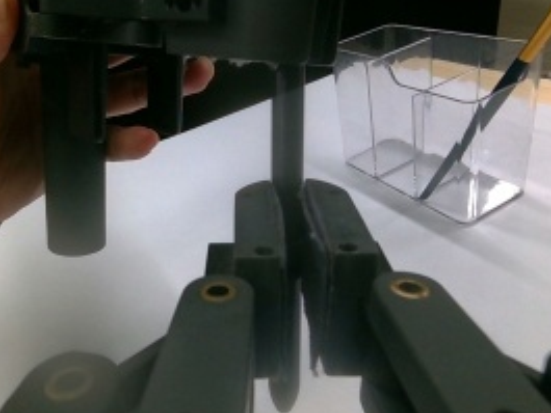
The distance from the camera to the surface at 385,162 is 33.2 cm.
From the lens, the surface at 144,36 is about 12.8 cm away.
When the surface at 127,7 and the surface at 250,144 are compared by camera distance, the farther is the surface at 250,144.
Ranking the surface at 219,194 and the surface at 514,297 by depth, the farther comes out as the surface at 219,194.
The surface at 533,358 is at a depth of 21.2 cm.
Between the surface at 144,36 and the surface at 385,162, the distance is 23.6 cm.
